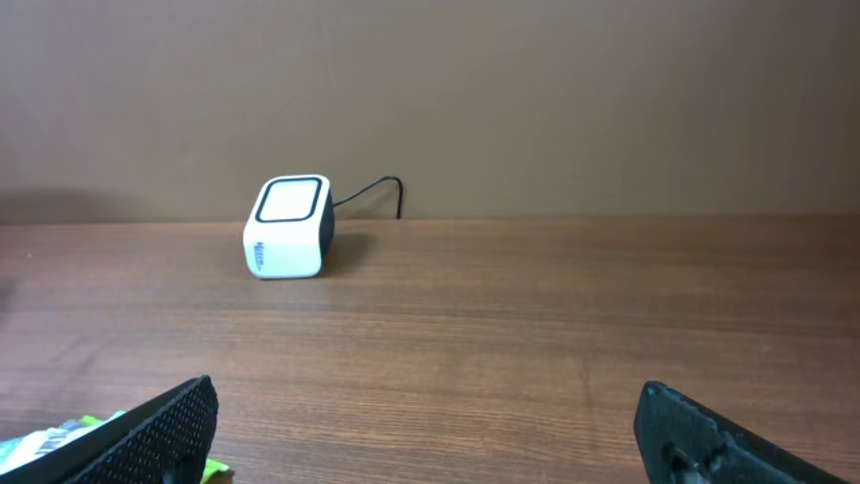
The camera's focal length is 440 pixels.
Query: Quick one: lateral offset from the jaws to the white barcode scanner?
Result: I'd say 15.6 cm to the left.
Query: Along the approach axis only, how far from the fingertips to the white barcode scanner?
Result: Roughly 37.1 cm.
